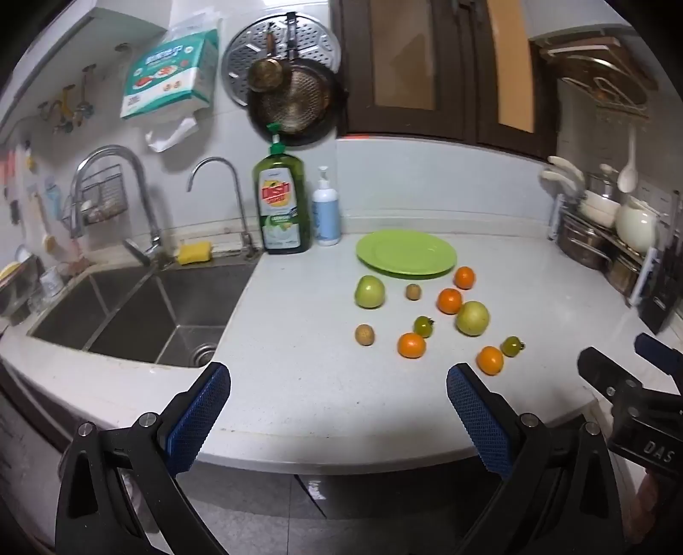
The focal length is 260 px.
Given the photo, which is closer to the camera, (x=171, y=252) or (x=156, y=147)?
(x=156, y=147)

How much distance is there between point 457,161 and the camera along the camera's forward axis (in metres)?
0.582

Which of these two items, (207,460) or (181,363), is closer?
(207,460)

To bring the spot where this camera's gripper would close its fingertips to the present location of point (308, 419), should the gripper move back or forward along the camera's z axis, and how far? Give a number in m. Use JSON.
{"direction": "forward", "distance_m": 0.122}

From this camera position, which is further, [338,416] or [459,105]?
[459,105]

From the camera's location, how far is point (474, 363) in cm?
30.1

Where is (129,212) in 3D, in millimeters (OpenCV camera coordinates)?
(-678, -251, 624)

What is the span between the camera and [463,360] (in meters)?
0.307

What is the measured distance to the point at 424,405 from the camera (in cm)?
25.9

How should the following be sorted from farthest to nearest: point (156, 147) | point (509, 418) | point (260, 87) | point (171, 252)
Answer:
point (171, 252)
point (156, 147)
point (260, 87)
point (509, 418)

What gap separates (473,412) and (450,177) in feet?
2.215

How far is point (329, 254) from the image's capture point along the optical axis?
58.1 cm

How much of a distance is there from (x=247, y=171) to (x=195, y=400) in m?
0.648

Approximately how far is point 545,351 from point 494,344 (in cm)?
9.4

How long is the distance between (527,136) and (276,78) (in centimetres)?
75.2

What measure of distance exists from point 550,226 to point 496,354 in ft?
2.308

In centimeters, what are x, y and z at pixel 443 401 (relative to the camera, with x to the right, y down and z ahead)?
(11.9, 12.6, 26.0)

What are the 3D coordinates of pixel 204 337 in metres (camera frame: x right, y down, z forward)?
(-0.383, 0.135, 0.673)

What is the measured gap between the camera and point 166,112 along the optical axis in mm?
404

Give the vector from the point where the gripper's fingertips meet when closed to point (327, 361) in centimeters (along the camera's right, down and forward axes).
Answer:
(-1.3, 5.6, 19.3)

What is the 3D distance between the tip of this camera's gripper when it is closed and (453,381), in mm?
59

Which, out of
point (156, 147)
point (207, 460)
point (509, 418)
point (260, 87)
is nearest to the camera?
point (509, 418)

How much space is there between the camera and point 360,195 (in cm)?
64.2

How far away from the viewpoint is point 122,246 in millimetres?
661

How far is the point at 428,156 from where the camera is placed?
58.0cm

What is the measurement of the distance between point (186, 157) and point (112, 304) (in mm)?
433

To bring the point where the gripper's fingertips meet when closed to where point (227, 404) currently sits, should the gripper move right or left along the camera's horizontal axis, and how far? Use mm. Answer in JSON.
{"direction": "left", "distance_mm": 128}
